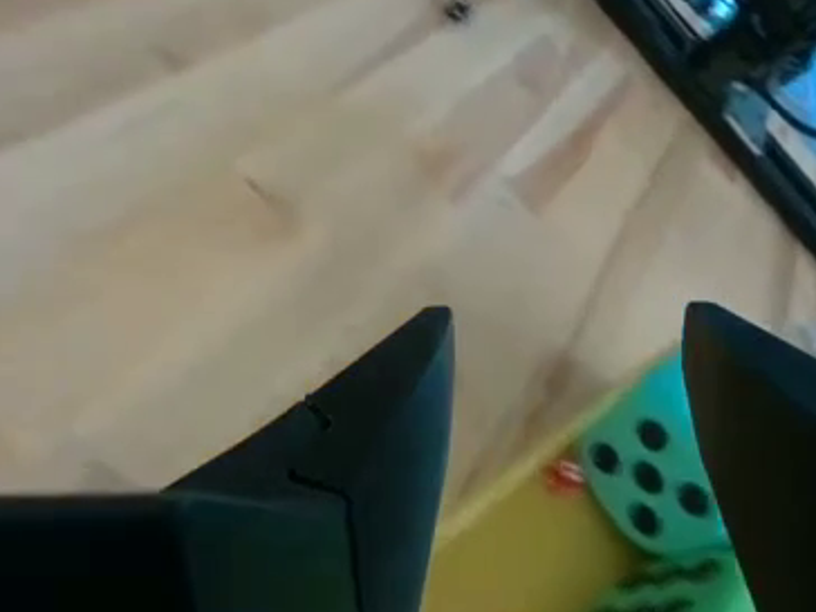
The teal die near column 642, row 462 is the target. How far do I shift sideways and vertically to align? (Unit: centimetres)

right 4.8 centimeters / down 16.4 centimeters

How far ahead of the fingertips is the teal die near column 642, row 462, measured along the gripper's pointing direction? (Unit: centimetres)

18.2 centimeters

